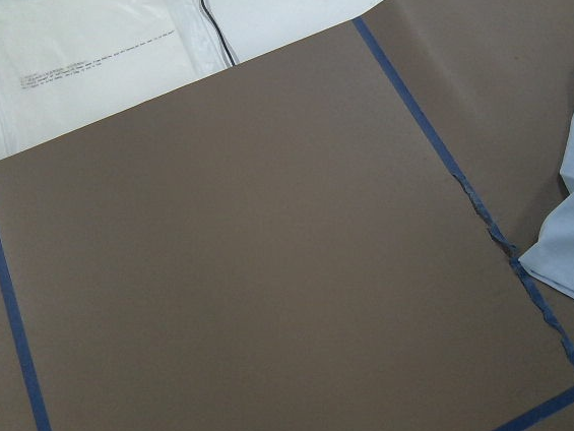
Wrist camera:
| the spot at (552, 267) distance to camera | 15.5 inches. |
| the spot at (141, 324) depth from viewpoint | 15.5 inches. |
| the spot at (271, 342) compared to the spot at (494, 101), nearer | The spot at (271, 342). |
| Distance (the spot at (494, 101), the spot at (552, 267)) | 6.6 inches. |
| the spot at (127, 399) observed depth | 14.7 inches. |
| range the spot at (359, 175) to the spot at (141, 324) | 9.1 inches. |
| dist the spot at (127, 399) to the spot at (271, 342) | 4.8 inches. |
